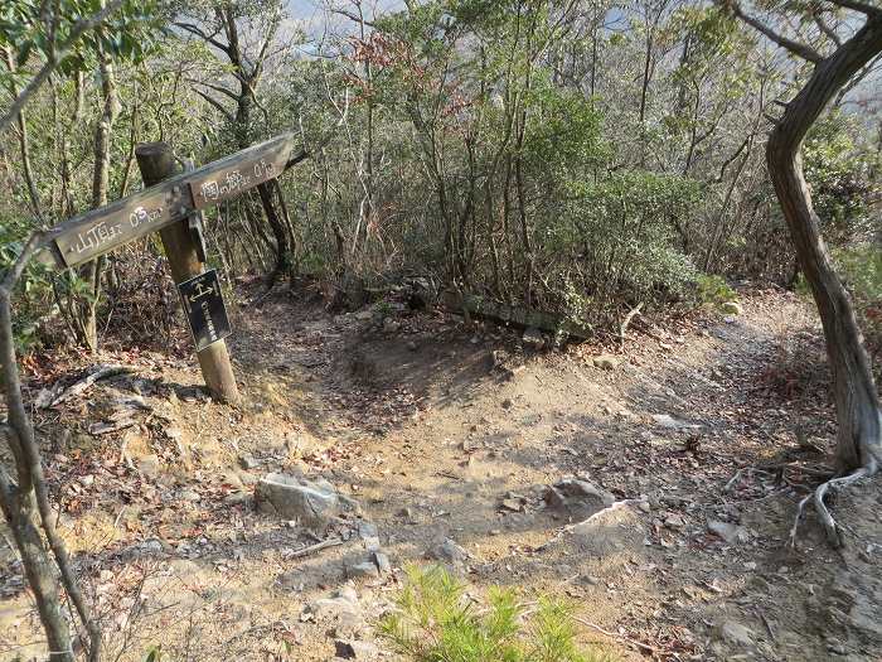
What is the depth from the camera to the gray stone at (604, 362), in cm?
660.2
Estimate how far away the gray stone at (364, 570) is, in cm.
355.5
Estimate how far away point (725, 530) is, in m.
4.023
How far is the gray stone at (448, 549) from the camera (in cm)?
393.0
